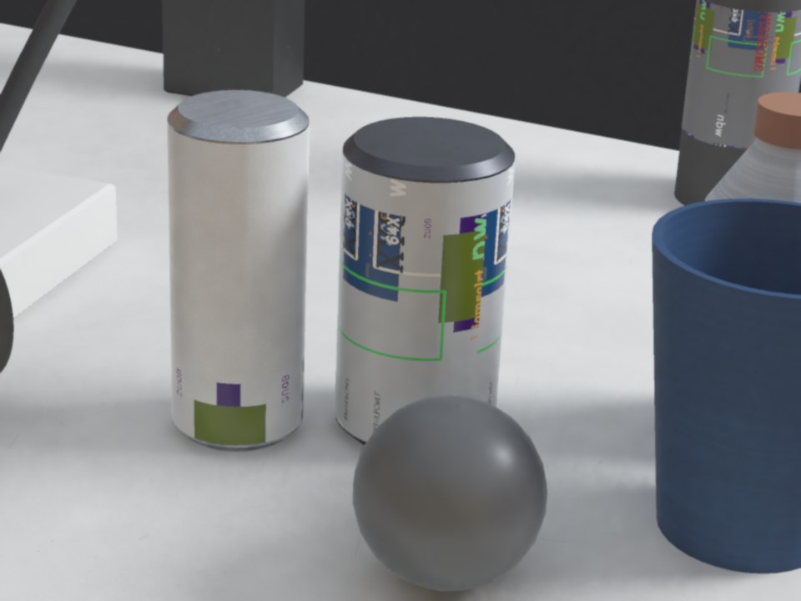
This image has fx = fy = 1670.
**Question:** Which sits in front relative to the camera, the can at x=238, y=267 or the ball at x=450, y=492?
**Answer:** the ball

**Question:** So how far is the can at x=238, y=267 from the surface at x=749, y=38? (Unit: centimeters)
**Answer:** 37.2 cm

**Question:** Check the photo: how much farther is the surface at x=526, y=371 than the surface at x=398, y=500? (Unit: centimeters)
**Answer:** 19.0 cm

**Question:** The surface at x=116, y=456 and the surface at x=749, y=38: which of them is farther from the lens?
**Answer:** the surface at x=749, y=38

